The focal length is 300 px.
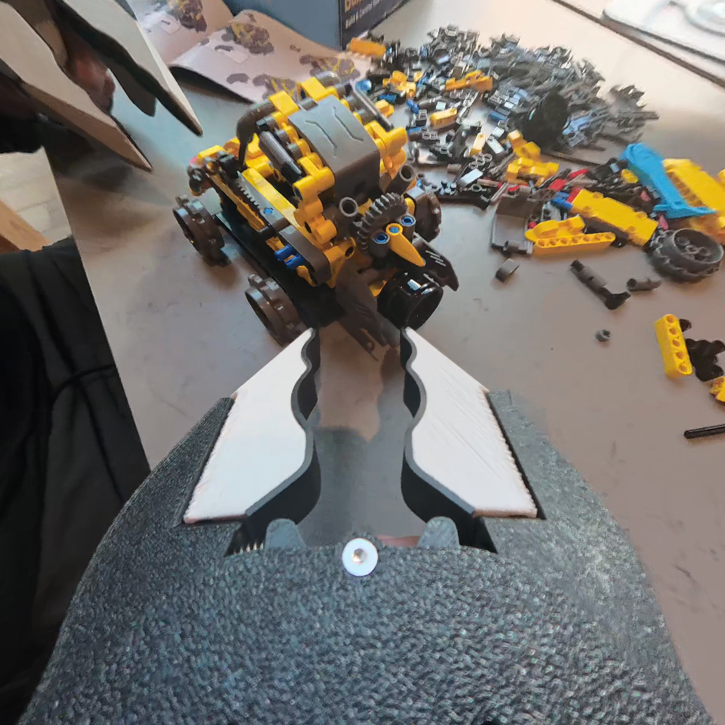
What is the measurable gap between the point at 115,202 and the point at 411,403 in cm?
27.3

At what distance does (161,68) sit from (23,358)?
0.24 metres

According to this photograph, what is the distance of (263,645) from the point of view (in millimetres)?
42

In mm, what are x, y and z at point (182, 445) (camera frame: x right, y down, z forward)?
(-45, 21, 77)

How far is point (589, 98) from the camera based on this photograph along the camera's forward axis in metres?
0.27

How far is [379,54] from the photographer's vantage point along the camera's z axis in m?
0.31

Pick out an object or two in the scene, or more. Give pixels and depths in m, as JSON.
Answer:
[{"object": "vehicle", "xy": [313, 196], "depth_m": 0.123}, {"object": "black gear", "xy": [376, 223], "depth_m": 0.128}, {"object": "blue box", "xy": [353, 19], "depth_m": 0.312}]

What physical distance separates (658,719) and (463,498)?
35 mm

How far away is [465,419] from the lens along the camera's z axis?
0.09 metres

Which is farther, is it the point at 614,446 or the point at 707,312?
the point at 707,312

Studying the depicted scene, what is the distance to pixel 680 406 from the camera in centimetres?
16.9

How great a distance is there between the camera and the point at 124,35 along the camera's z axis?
18.6cm

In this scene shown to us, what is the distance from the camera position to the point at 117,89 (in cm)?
29.0

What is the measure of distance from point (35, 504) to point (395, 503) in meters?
0.27

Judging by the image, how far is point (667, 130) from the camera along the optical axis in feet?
0.89

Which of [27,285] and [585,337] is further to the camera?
[27,285]

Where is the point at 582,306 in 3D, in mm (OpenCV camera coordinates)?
(141, -36, 196)

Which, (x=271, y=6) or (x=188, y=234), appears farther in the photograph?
(x=271, y=6)
